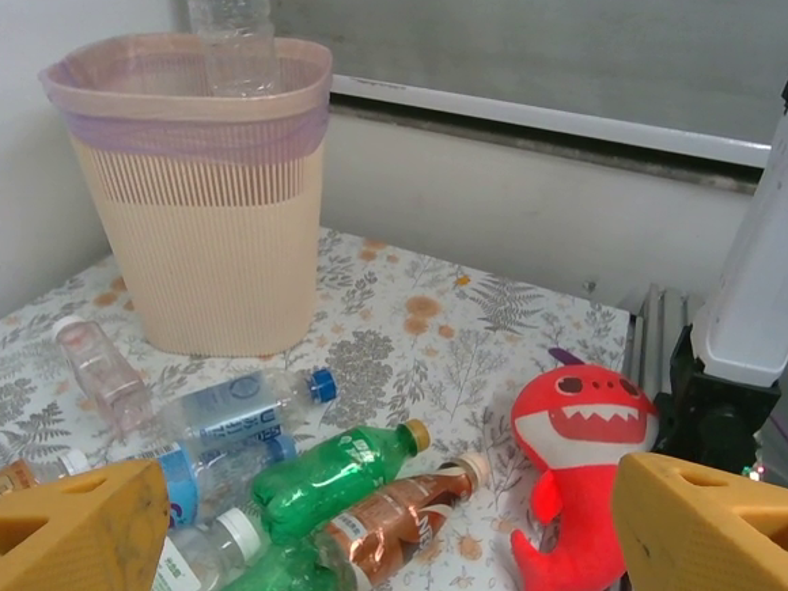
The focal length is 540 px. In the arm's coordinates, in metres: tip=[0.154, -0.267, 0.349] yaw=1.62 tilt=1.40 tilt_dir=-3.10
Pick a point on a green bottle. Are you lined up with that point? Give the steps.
Green bottle: pixel (300, 493)
Where the gripper would land, going straight down: below the image
Gap right in the image ~ -0.058 m
Gap up in the image ~ 0.191 m
Image right, in the arm's axes = (cos(yaw), sin(yaw)) = (cos(1.62), sin(1.62)) = (-0.049, 0.999)
Image up, in the arm's axes = (-sin(yaw), cos(yaw)) = (-0.999, -0.049)
Move = gap right * image right + gap up * image up = -0.058 * (-0.049, 0.999) + 0.191 * (-0.999, -0.049) = (-0.188, -0.067) m
Goal = tip + move = (0.154, -0.267) + (-0.188, -0.067) = (-0.034, -0.334) m
Distance to move = sqrt((-0.188)**2 + (-0.067)**2) = 0.200 m
Lined up (within 0.02 m)? 0.200 >= 0.02, so no
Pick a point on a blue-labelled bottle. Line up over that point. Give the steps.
Blue-labelled bottle: pixel (258, 405)
Where the gripper would land, going straight down: below the image
Gap right in the image ~ -0.106 m
Gap up in the image ~ 0.278 m
Image right, in the arm's axes = (cos(yaw), sin(yaw)) = (cos(1.62), sin(1.62)) = (-0.049, 0.999)
Image up, in the arm's axes = (-sin(yaw), cos(yaw)) = (-0.999, -0.049)
Move = gap right * image right + gap up * image up = -0.106 * (-0.049, 0.999) + 0.278 * (-0.999, -0.049) = (-0.273, -0.120) m
Goal = tip + move = (0.154, -0.267) + (-0.273, -0.120) = (-0.119, -0.387) m
Distance to move = sqrt((-0.273)**2 + (-0.120)**2) = 0.298 m
Lined up to begin with (within 0.02 m)? 0.298 >= 0.02, so no
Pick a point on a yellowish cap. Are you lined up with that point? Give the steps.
Yellowish cap: pixel (419, 430)
Where the gripper would land, going straight down: below the image
Gap right in the image ~ 0.040 m
Gap up in the image ~ 0.264 m
Image right, in the arm's axes = (cos(yaw), sin(yaw)) = (cos(1.62), sin(1.62)) = (-0.049, 0.999)
Image up, in the arm's axes = (-sin(yaw), cos(yaw)) = (-0.999, -0.049)
Move = gap right * image right + gap up * image up = 0.040 * (-0.049, 0.999) + 0.264 * (-0.999, -0.049) = (-0.266, 0.027) m
Goal = tip + move = (0.154, -0.267) + (-0.266, 0.027) = (-0.112, -0.240) m
Distance to move = sqrt((-0.266)**2 + 0.027**2) = 0.267 m
Lined up (within 0.02 m)? 0.267 >= 0.02, so no
